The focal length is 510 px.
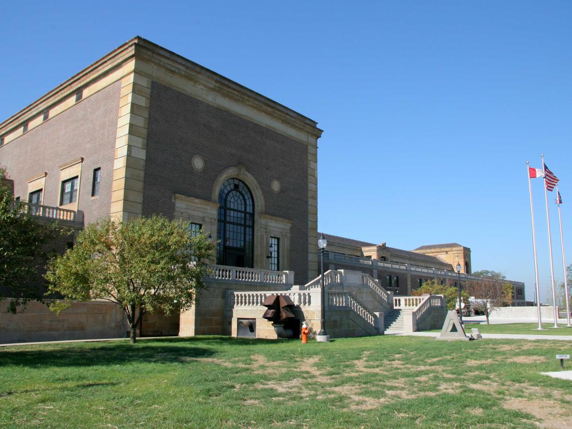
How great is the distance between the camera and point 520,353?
16415mm

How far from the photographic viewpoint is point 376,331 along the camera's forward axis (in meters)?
26.2

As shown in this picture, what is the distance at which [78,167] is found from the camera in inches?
1217

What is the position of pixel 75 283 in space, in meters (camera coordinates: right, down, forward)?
(-7.63, 2.49, 18.43)

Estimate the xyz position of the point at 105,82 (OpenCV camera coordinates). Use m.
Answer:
(-10.94, -8.01, 30.82)

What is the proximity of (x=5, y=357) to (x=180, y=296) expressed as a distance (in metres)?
6.41

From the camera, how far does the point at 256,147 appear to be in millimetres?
35971

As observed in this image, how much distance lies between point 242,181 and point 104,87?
34.4 ft

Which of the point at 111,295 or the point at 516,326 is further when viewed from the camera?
the point at 516,326

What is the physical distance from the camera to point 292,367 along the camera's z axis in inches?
524

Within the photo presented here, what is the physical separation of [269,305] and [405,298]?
15.7m

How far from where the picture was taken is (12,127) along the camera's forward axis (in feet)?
131

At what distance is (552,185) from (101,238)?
2976 cm

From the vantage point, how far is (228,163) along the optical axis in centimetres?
3360

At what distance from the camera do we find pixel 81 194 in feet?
98.8

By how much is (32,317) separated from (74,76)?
18.6 metres

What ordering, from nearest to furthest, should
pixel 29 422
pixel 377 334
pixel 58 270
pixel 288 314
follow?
pixel 29 422 → pixel 58 270 → pixel 288 314 → pixel 377 334

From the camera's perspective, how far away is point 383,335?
25.0 m

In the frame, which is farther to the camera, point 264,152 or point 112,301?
point 264,152

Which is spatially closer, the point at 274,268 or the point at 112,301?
the point at 112,301

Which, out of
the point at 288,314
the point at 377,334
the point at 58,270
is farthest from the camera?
the point at 377,334

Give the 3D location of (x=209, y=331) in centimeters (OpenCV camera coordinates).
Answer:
(-366, 559, 2432)

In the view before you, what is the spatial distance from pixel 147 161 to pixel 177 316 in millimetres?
8823
